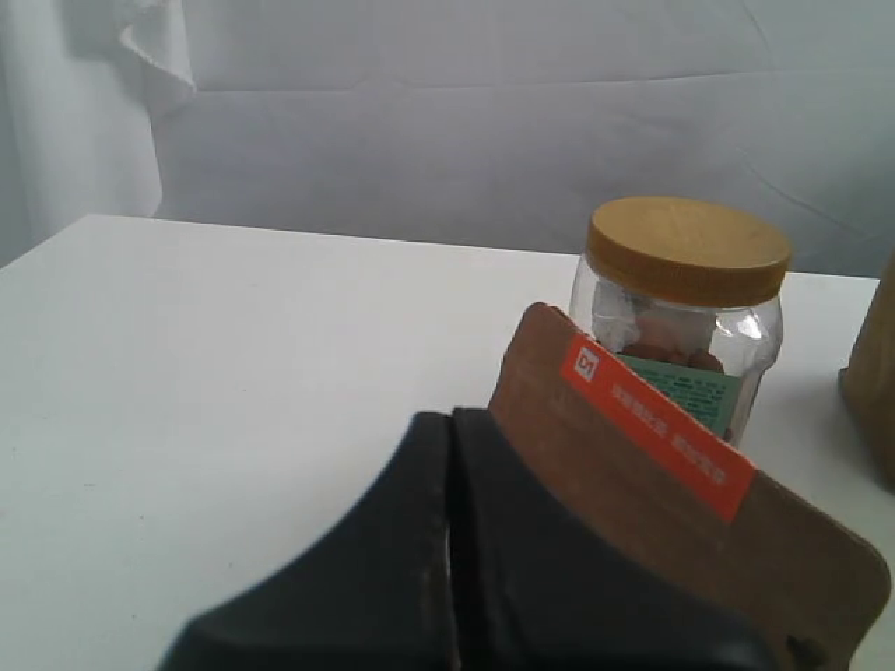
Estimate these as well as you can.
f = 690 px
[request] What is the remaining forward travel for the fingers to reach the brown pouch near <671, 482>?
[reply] 4.0 inches ahead.
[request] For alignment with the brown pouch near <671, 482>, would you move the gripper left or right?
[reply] Right.
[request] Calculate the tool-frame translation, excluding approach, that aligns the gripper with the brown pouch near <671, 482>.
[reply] Shift 3.0 inches to the right and 2.8 inches down.
